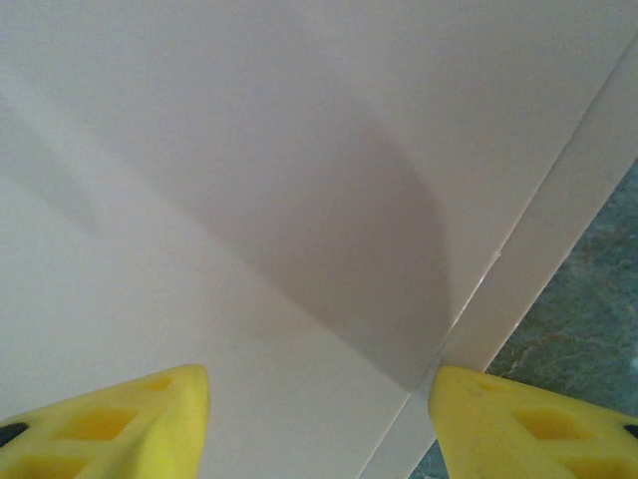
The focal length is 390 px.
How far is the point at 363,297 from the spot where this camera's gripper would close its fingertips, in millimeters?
23

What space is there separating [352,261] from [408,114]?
0.034m

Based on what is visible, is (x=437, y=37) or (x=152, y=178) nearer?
(x=437, y=37)

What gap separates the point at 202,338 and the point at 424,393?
66 millimetres

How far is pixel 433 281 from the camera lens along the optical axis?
0.276 feet

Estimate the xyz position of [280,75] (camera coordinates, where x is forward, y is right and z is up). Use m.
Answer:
(0.084, -0.009, 0.035)

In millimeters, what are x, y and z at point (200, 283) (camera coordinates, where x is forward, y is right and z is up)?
(111, -35, -14)

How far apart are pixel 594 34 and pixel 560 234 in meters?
0.033

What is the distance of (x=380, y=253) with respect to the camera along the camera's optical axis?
0.285 ft

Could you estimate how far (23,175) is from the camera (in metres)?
0.125

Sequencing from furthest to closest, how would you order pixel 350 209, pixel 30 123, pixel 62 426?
pixel 30 123, pixel 350 209, pixel 62 426

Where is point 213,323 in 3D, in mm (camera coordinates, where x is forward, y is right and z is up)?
(114, -32, -26)

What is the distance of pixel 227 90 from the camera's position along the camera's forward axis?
9.0 cm

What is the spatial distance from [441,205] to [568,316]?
33 millimetres

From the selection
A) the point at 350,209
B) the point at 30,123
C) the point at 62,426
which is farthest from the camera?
the point at 30,123

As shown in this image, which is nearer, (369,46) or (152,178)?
(369,46)

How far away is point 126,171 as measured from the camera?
10.9cm

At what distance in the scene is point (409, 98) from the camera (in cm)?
7.5

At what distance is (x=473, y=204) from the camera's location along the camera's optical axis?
0.076 meters

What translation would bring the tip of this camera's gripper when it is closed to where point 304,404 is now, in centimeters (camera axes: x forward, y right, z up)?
(1.5, -0.6, -1.2)

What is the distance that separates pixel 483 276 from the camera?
8.0 cm

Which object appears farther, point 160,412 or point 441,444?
point 441,444

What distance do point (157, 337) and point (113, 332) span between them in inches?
0.84

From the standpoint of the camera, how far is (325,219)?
0.090m

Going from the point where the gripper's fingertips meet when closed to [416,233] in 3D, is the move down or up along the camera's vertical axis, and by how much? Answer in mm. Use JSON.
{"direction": "up", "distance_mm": 36}

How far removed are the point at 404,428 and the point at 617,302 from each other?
57mm

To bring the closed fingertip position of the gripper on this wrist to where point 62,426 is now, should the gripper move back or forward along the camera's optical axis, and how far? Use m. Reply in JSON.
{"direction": "back", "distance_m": 0.029}
